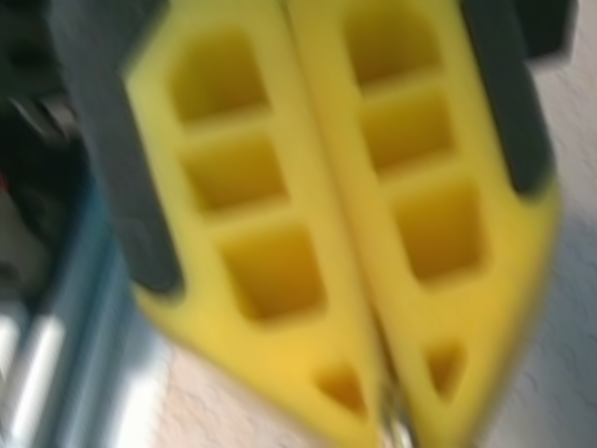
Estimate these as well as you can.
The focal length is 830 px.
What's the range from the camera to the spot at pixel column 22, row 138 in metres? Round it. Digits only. 0.40
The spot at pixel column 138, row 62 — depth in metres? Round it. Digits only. 0.10
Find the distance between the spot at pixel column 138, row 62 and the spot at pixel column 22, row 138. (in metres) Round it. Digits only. 0.31
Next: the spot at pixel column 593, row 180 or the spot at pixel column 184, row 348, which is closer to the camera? spot at pixel column 184, row 348
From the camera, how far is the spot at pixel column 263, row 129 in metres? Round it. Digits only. 0.10
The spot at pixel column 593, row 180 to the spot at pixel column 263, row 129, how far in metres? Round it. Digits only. 0.34
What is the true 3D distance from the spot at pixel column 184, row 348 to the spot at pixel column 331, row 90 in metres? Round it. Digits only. 0.03
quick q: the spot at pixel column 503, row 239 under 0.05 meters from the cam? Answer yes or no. no
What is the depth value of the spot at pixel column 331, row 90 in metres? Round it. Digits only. 0.10
